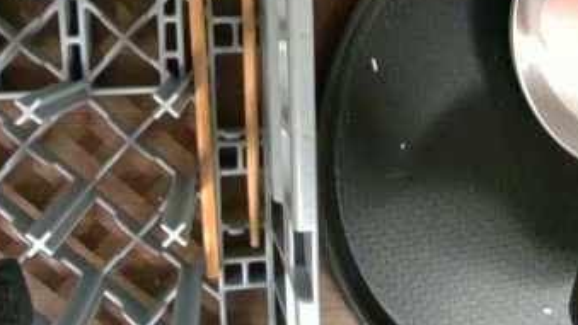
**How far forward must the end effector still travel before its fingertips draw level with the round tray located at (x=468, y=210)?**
205 millimeters more.

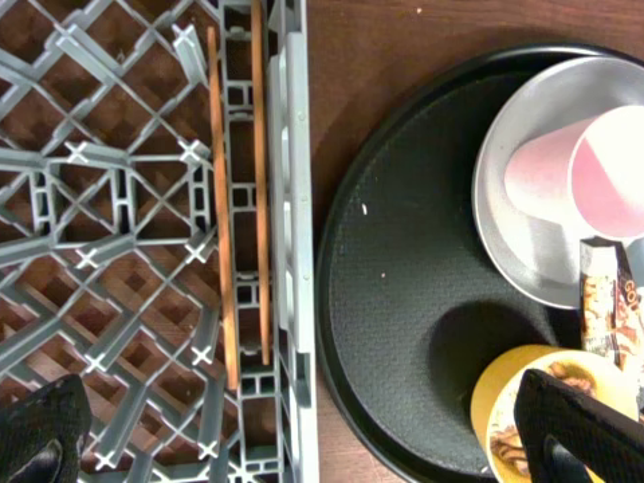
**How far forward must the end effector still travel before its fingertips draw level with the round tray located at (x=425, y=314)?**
210 millimeters more.

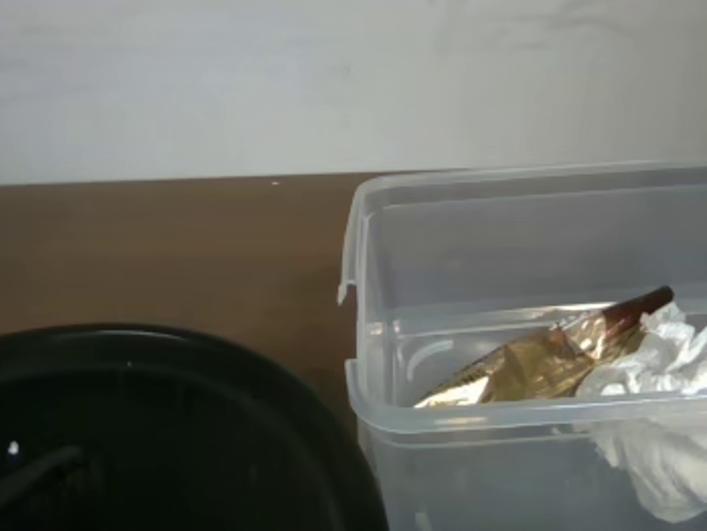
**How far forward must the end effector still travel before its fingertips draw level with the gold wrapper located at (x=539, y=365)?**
208 millimeters more.

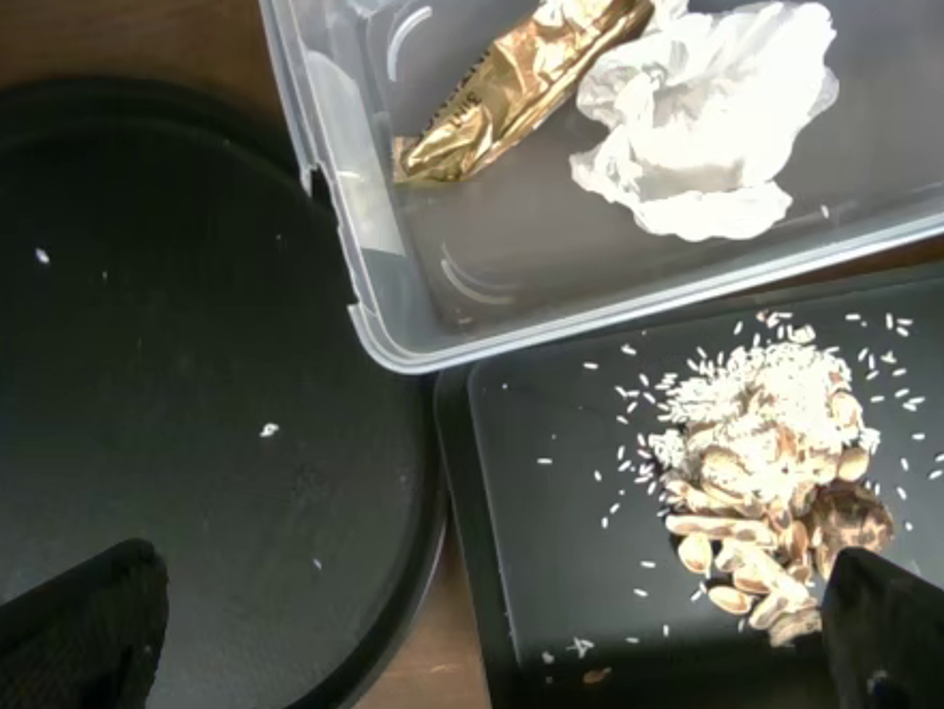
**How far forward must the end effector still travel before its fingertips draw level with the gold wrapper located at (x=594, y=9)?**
260 millimeters more.

